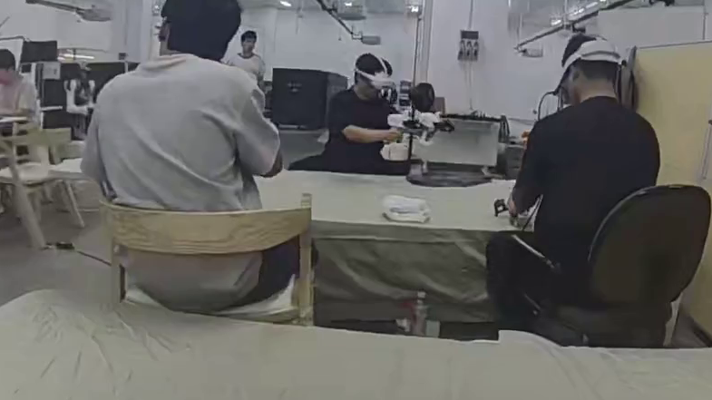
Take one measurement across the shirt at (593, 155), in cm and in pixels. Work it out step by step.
Actual size ≈ 46.6 cm
Opposite edges: (532, 228), (632, 110)
Size in pixels = √((632 - 532)² + (228 - 110)²) = 155 px
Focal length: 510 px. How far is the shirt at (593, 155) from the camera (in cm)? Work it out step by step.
Depth = focal length · actual size / size in pixels = 510 · 46.6 / 155 = 153.3 cm
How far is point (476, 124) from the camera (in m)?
6.21
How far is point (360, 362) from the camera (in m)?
0.93
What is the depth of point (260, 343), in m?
0.97
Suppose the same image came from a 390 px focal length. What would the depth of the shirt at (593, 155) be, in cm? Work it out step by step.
Depth = focal length · actual size / size in pixels = 390 · 46.6 / 155 = 117.3 cm
